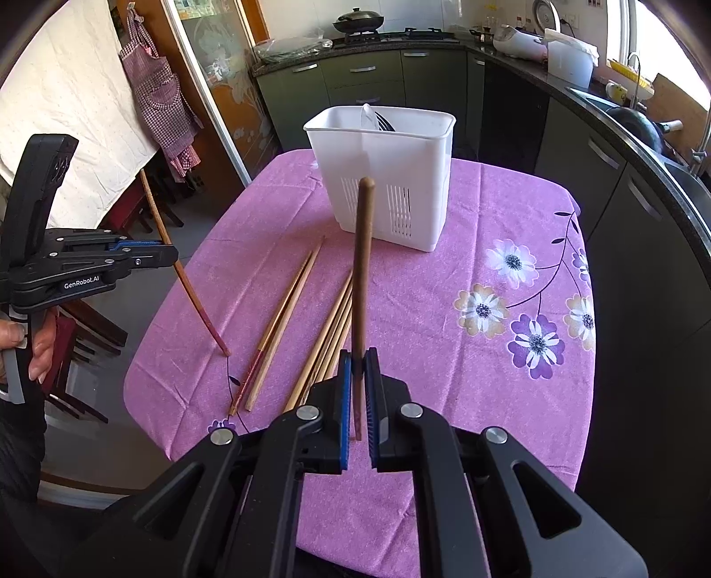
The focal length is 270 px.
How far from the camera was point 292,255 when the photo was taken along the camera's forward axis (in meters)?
0.36

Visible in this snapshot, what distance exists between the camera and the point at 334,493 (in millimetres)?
203

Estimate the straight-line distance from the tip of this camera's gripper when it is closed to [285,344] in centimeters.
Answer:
18.3

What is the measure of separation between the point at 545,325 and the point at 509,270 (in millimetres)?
79

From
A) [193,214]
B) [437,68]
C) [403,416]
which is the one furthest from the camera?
[193,214]

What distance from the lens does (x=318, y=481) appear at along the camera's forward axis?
0.693ft

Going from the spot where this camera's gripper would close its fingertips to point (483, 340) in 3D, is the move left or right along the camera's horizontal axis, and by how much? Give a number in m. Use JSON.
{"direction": "right", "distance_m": 0.133}

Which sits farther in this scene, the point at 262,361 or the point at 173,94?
the point at 173,94

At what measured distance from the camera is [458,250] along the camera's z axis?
319mm

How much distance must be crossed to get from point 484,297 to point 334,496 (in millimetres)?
257

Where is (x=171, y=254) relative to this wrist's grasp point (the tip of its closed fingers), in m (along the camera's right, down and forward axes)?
(-0.153, -0.069, 0.062)

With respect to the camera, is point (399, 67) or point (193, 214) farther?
point (193, 214)

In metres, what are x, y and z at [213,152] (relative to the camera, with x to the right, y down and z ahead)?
(-0.705, -0.714, 1.128)

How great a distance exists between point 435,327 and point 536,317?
0.396ft

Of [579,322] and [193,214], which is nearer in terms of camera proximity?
[579,322]

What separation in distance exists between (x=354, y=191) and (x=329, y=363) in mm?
186

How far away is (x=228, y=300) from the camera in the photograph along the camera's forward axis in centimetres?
34.2

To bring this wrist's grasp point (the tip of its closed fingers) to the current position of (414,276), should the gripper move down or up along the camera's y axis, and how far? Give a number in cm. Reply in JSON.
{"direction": "up", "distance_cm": 5.6}

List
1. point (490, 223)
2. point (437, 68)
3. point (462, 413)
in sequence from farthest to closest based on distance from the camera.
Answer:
point (437, 68)
point (490, 223)
point (462, 413)

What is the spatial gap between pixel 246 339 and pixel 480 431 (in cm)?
27.2

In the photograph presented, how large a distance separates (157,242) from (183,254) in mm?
1700

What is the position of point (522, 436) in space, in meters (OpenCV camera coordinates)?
(0.160, 0.135, 0.196)

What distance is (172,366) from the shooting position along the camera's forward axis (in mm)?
303

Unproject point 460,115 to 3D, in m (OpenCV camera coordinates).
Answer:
(0.709, -1.169, 1.427)

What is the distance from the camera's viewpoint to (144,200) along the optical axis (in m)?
1.40

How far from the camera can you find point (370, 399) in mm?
84

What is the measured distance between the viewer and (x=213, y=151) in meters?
1.12
